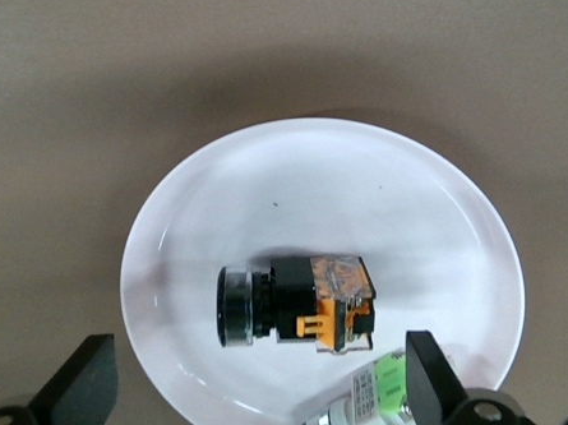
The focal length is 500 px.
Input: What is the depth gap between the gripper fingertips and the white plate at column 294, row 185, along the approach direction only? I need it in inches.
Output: 3
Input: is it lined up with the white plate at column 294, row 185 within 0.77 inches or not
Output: No
